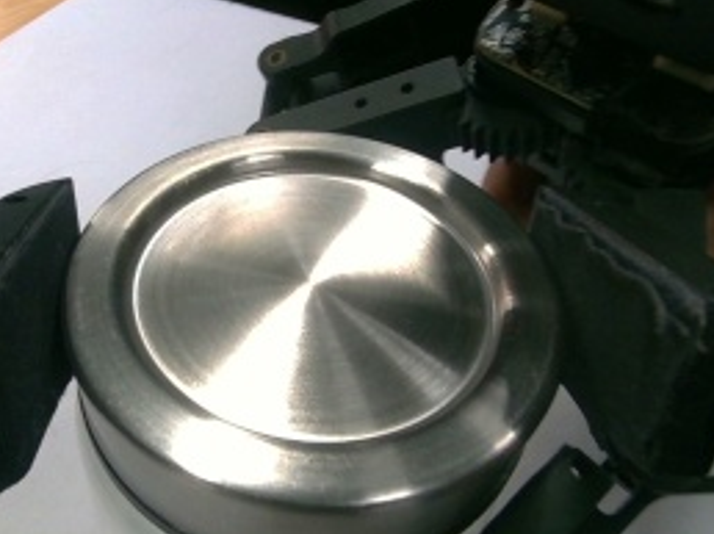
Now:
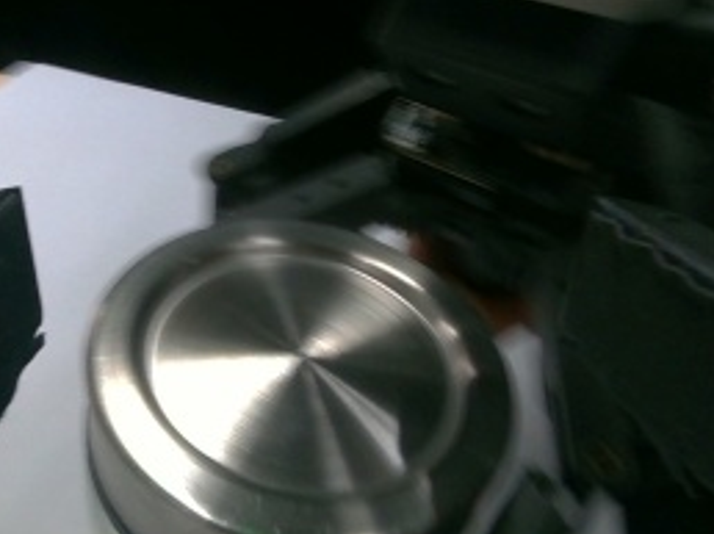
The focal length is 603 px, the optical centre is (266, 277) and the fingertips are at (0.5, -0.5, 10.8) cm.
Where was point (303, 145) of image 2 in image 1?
[370, 36]
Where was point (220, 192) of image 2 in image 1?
[270, 87]
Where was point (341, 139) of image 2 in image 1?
[419, 34]
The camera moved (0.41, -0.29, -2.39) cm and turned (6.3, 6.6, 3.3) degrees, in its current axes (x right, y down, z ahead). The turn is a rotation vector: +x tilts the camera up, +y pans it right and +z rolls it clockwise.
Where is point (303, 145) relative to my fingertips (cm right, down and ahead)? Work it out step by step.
Match in image 1: (370, 36)
Lens distortion: small
With the camera's turn undone = (370, 36) rotated by (-6.3, -6.6, -3.3) degrees = (286, 109)
Shift in y = 109 − 145 = -36 px
Pixels from centre = 109 − 277 = -168 px
Depth = (focal length × move down − pixels from centre × move ahead) / shift = (603 × (-0.29) − (-168) × (-2.39)) / (-36) = (-174.87 − 401.52) / (-36) = -576.39 / (-36) = 16.0 cm
Right of the camera = (x − centre x) × depth / focal length = (303 − 266) × 16.0 / 603 = 1.0 cm
Down from the camera = (y − centre y) × depth / focal length = (145 − 277) × 16.0 / 603 = -3.5 cm
From the fingertips = (right, down, depth) − fingertips = (1.0, -3.5, 16.0) − (0.5, -0.5, 10.8) = (0.5, -3.0, 5.2) cm
Is that point where the fingertips would close? no
